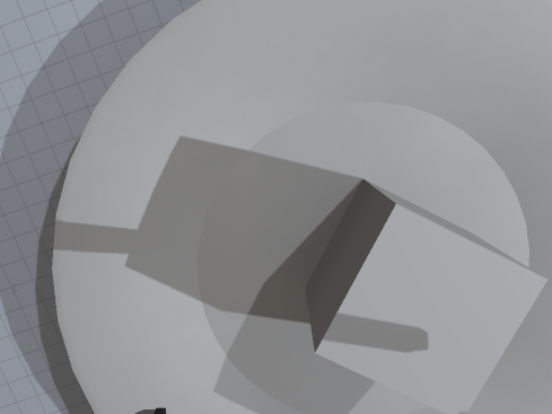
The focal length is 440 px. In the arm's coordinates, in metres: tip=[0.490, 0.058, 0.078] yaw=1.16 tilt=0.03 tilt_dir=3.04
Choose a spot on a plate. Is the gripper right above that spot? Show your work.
Plate: pixel (278, 167)
Going straight down, the gripper lands at: (350, 365)
Gap right in the image ≈ -0.020 m
Gap up in the image ≈ 0.051 m
Image right, in the arm's axes = (cos(yaw), sin(yaw)) = (cos(1.16), sin(1.16)) = (0.399, 0.917)
Image up, in the arm's axes = (-sin(yaw), cos(yaw)) = (-0.917, 0.399)
Move = gap right × image right + gap up × image up = -0.020 × (0.399, 0.917) + 0.051 × (-0.917, 0.399) = (-0.055, 0.002) m
Target = tip + move = (0.490, 0.058) + (-0.055, 0.002) = (0.435, 0.060) m
Length of the move = √((-0.055)² + 0.002²) = 0.055 m
Lined up (within 0.02 m)? 0.055 ≥ 0.02, so no
